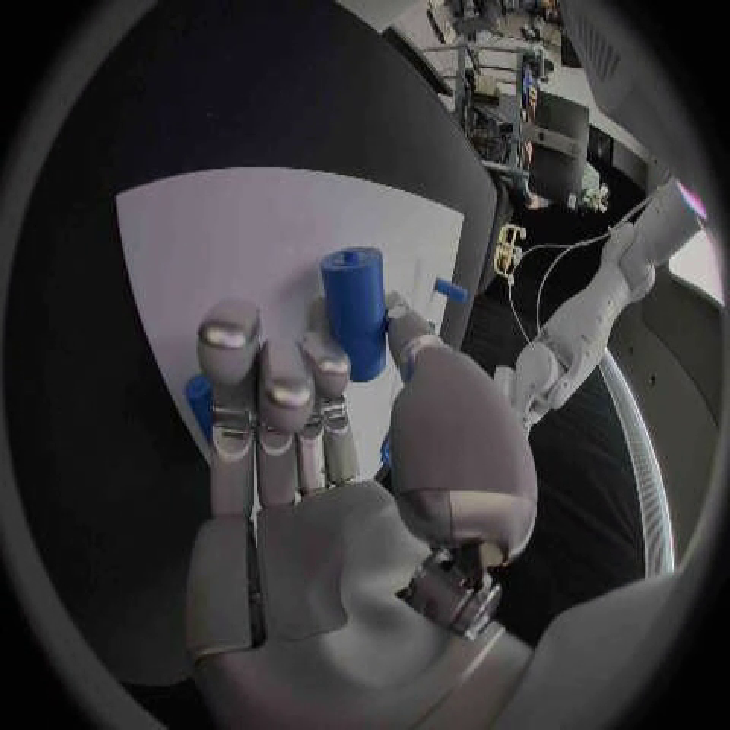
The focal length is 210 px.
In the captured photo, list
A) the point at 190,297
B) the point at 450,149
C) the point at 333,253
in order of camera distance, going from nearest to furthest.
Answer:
the point at 190,297 → the point at 333,253 → the point at 450,149

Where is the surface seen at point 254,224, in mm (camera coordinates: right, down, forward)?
(-47, -51, 78)

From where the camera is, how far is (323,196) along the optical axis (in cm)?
9.8

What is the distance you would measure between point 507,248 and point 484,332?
2.794 ft

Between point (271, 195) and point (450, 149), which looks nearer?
point (271, 195)

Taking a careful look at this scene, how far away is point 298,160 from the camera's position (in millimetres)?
79

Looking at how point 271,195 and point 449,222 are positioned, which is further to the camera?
point 449,222

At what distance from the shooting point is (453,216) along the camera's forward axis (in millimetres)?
245

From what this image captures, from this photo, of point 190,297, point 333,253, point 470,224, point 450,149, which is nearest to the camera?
point 190,297

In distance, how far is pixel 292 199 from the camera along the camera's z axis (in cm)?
8.6

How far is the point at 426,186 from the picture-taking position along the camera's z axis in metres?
0.17

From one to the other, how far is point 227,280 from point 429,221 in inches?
7.93

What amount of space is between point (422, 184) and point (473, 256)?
1.149 feet

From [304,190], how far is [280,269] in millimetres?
36

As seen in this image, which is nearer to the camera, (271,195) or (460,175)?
(271,195)

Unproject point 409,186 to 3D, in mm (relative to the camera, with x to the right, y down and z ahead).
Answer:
(45, -126, 152)

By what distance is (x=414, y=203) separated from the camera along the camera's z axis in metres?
0.16

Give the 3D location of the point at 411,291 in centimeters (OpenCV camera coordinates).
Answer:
(5.6, -6.3, 21.1)

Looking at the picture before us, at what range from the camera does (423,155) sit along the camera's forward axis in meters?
0.15

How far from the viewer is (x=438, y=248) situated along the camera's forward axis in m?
0.24

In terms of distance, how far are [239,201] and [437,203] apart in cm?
21.6

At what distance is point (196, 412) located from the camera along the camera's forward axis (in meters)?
0.08
